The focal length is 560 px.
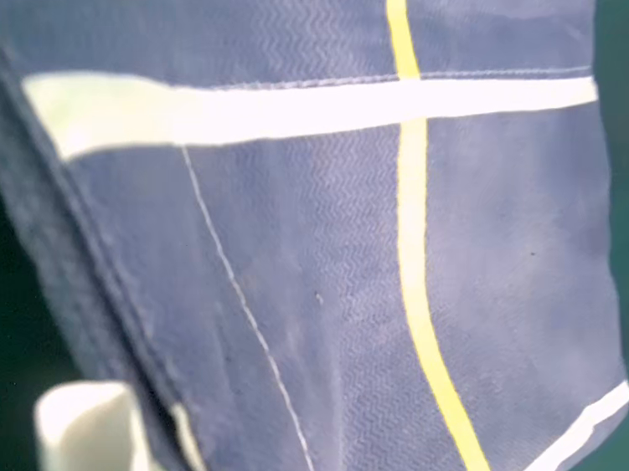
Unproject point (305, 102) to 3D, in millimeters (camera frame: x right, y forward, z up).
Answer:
(-3, 121, 25)

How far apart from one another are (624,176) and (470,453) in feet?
0.490

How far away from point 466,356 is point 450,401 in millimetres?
14

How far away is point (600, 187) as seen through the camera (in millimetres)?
227

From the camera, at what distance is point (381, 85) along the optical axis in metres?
0.138

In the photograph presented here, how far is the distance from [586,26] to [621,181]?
7.0cm

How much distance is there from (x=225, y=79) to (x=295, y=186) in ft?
0.080

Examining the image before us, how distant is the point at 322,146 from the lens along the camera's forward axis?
124 millimetres

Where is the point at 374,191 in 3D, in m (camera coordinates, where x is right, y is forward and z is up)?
(0.014, 0.136, 0.009)

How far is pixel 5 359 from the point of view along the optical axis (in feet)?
0.304

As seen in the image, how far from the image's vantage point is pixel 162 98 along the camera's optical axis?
9.3cm

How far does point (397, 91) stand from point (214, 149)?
0.058 meters

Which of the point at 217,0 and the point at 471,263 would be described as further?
the point at 471,263

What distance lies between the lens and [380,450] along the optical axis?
5.43 inches

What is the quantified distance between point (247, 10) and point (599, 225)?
0.174 m

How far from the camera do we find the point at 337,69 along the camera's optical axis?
127 mm

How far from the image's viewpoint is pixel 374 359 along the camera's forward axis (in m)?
0.137

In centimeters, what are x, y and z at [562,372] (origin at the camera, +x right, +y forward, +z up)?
(9.0, 20.9, -4.8)

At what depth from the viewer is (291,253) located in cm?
11.7
